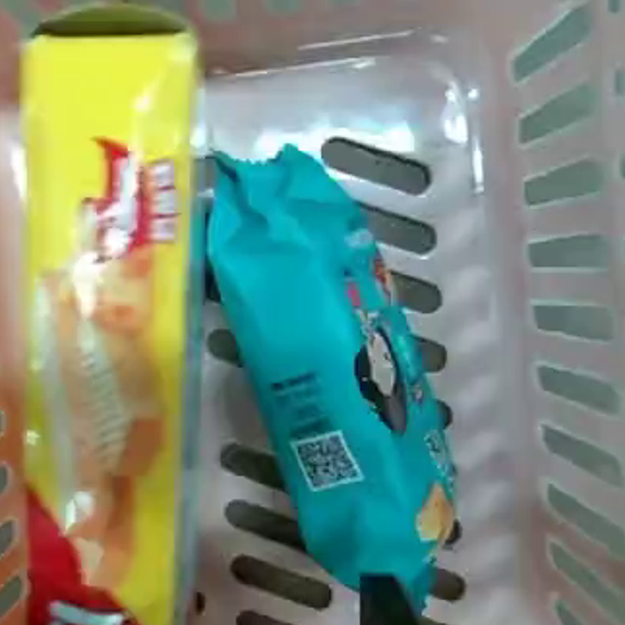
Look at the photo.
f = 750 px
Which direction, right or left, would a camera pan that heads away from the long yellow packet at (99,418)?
Right.
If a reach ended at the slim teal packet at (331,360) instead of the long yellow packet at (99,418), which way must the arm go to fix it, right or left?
Left.
